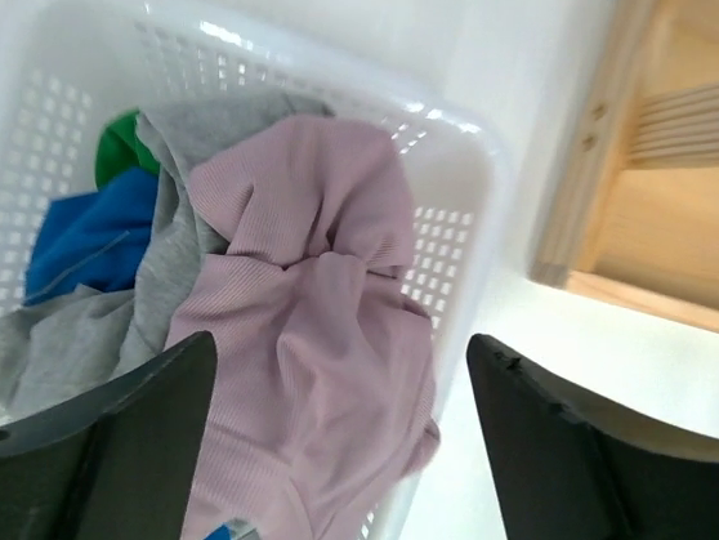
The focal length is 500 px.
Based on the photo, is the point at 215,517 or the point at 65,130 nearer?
the point at 215,517

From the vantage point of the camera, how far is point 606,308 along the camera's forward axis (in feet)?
1.36

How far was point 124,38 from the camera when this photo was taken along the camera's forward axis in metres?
0.26

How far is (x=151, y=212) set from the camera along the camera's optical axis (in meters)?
0.27

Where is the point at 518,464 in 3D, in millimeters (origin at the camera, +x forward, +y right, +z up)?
(106, 34, -41)

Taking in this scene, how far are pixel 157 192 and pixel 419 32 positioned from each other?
0.22 metres

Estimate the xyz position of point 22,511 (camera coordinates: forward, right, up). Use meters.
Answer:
(0.059, -0.041, -0.029)

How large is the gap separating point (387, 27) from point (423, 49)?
0.099 feet

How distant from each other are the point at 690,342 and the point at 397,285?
0.33 m

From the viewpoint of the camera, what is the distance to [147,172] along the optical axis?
0.28 metres

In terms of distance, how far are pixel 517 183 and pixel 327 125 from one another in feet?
0.67

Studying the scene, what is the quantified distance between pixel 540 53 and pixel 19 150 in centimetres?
35.1

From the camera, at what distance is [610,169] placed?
34.5 centimetres

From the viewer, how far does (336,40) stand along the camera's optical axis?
355 mm

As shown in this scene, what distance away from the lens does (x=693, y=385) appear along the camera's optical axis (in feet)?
1.43

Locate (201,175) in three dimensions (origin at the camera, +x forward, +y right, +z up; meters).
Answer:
(0.221, -0.070, 0.041)

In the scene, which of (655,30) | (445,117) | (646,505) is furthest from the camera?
(655,30)

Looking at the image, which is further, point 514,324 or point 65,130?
point 514,324

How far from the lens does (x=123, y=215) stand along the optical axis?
0.26 metres

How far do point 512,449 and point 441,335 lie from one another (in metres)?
0.18

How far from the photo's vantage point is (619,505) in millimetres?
67

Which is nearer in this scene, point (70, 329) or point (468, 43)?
point (70, 329)

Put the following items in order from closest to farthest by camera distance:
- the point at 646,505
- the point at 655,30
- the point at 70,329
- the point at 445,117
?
the point at 646,505 → the point at 70,329 → the point at 445,117 → the point at 655,30
